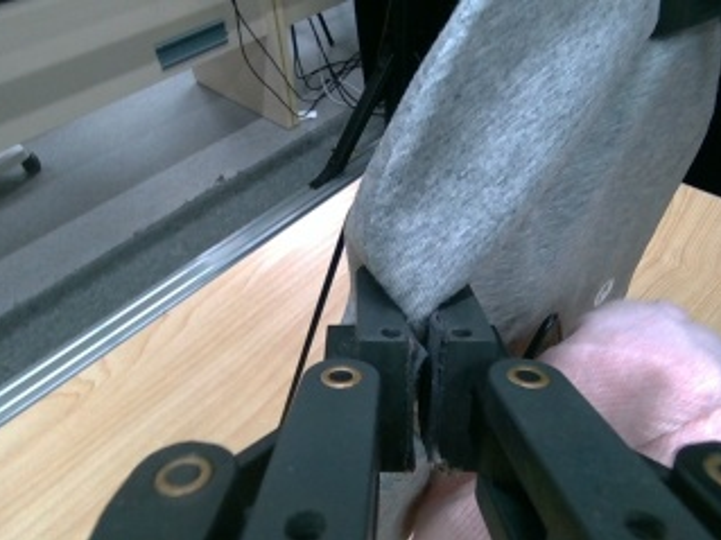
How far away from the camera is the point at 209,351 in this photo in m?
0.37

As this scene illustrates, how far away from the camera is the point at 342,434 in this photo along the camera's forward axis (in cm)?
6.1

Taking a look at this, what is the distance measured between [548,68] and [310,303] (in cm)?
32.1

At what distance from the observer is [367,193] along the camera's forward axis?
9.7cm

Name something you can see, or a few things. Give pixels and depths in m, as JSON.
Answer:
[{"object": "grey cloth", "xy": [541, 145], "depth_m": 0.095}]

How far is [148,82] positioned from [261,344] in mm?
1120

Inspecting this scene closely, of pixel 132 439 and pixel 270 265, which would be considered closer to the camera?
pixel 132 439

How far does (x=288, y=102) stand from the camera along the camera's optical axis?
1597mm

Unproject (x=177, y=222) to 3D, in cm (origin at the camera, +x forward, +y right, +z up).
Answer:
(134.7, -50.6, 13.1)

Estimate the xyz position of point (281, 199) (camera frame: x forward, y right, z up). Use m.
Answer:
(1.398, -0.226, 0.199)

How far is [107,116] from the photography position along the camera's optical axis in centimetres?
174.3

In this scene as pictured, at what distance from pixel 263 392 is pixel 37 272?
1.18 m

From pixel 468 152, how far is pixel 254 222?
128.4 cm

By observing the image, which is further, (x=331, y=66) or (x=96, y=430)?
(x=331, y=66)

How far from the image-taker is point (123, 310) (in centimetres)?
115.1

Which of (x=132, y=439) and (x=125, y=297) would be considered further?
(x=125, y=297)

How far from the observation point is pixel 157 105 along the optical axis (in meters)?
1.79

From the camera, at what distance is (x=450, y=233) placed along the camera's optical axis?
9.6cm
